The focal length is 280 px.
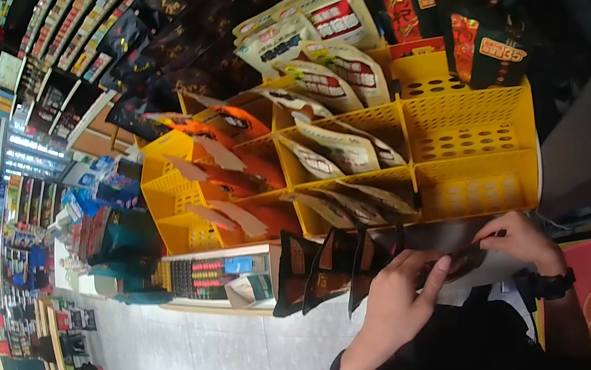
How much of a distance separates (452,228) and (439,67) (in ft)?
1.226

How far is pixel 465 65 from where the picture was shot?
0.408 m

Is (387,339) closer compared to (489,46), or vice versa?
(387,339)

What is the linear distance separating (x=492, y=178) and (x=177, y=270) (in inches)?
35.13

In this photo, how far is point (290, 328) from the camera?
5.176 feet

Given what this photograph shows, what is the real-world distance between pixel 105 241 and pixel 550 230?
5.753 ft

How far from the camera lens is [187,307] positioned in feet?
2.691

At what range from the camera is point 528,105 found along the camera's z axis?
0.373 meters

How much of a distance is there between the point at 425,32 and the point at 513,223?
0.364 meters

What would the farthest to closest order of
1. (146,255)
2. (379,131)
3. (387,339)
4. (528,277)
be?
(146,255), (379,131), (528,277), (387,339)

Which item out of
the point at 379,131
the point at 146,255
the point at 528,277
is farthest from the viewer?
the point at 146,255

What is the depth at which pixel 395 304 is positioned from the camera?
0.269 metres

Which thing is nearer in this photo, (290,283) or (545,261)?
(545,261)

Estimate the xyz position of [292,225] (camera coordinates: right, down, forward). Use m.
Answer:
(-0.008, 0.090, 0.626)

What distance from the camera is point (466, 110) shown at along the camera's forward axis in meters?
0.473

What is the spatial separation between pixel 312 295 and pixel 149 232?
60.0 centimetres

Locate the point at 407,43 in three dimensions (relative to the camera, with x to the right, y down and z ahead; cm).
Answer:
(19.4, -27.1, 45.2)

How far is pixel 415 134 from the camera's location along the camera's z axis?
559 mm

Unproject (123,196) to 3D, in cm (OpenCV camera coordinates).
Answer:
(-58.0, 1.8, 82.0)

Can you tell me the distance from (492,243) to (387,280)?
204mm

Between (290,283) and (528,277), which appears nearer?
(528,277)

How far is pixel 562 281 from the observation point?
244 mm

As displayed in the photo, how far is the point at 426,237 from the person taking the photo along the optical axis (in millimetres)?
573
